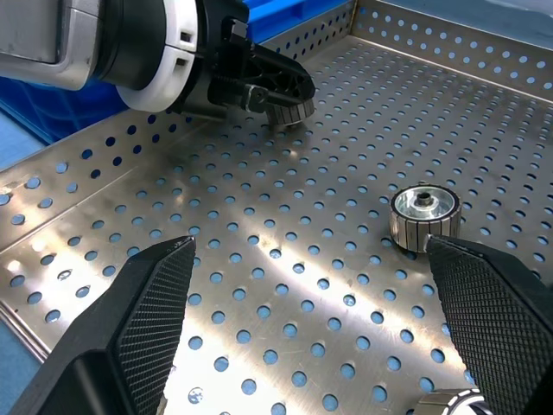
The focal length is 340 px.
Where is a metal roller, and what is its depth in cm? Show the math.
Position in the image: (423, 209)
Endpoints: (390, 216), (459, 220)
Span in the image = √((459 - 390)² + (220 - 216)²) = 69 px
True span ≈ 3.6 cm
Depth = focal length × true span / span in the image = 340 × 3.6 / 69 = 17.7 cm
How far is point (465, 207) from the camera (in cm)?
23.3
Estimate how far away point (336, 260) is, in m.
0.198
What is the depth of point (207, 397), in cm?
14.7
